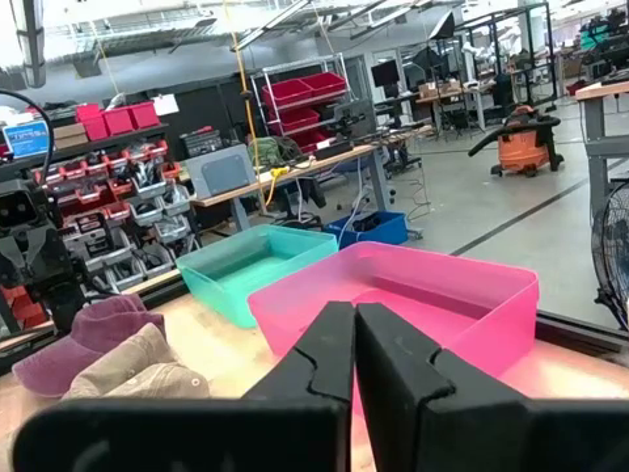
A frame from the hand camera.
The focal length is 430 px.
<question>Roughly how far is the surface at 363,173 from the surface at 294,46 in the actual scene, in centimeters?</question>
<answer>203.6 cm</answer>
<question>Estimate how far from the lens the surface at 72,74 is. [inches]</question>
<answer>171.4 in</answer>
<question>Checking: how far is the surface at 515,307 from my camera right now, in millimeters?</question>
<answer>346 mm</answer>
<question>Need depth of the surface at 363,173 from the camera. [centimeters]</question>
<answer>362.4 cm</answer>
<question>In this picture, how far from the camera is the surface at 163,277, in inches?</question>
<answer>31.7 in</answer>
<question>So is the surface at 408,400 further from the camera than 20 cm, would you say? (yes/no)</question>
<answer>No</answer>
